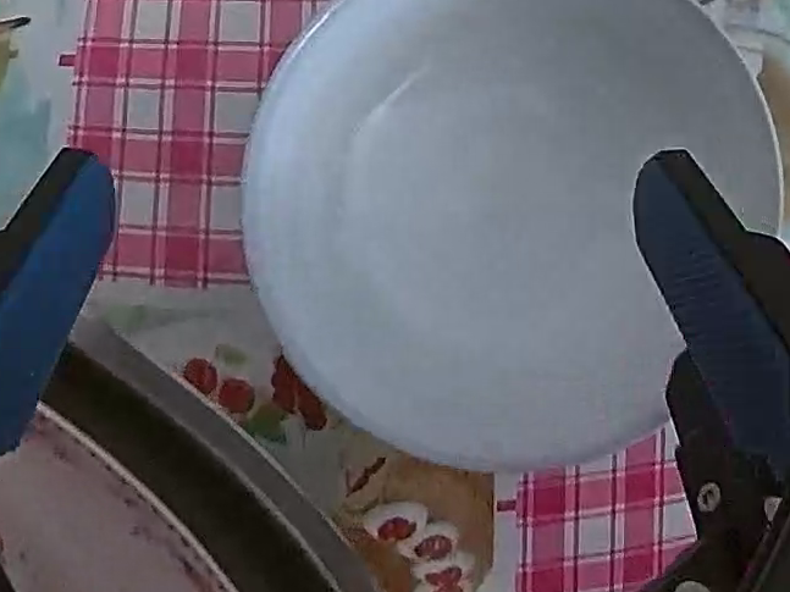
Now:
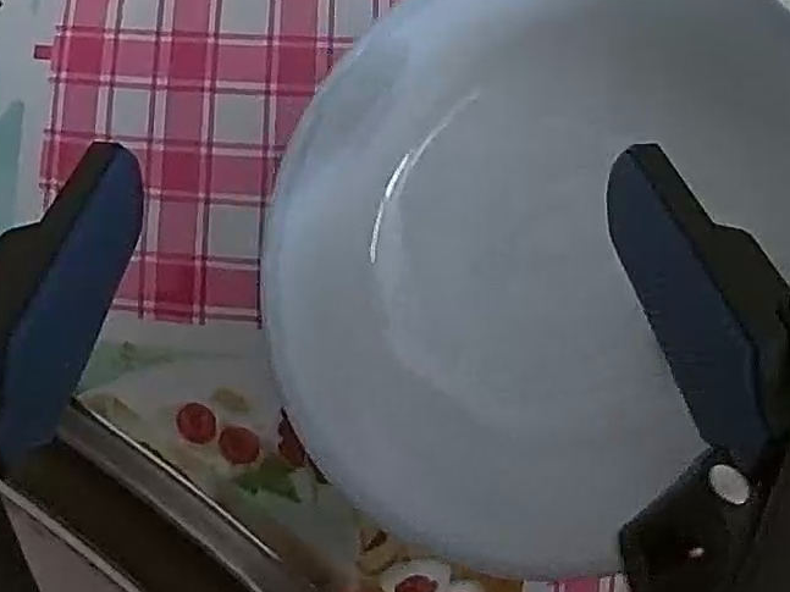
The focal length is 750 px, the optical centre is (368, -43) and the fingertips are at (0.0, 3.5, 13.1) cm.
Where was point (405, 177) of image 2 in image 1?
[372, 149]
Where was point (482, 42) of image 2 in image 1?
[418, 30]
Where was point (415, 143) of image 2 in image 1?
[367, 124]
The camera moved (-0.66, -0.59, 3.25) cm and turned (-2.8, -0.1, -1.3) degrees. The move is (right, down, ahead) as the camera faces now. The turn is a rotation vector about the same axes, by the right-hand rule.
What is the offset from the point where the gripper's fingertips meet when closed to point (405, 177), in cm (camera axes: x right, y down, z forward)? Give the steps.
Same point in image 1: (372, 149)
Lens distortion: small
Corrected for the turn = (372, 149) rotated by (2.8, 0.1, 1.3) degrees = (369, 110)
Shift in y = 110 − 177 = -67 px
Pixels from centre = 110 − (-43) = 153 px
Depth = (focal length × move down − pixels from centre × move ahead) / shift = (750 × (-0.59) − 153 × 3.25) / (-67) = (-442.5 − 497.25) / (-67) = -939.75 / (-67) = 14.0 cm
Right of the camera = (x − centre x) × depth / focal length = (405 − 368) × 14.0 / 750 = 0.7 cm
Down from the camera = (y − centre y) × depth / focal length = (177 − (-43)) × 14.0 / 750 = 4.1 cm
Offset = (right, down, depth) − fingertips = (0.7, 4.1, 14.0) − (0.0, 3.5, 13.1) = (0.7, 0.6, 0.9) cm
Between the fingers? maybe
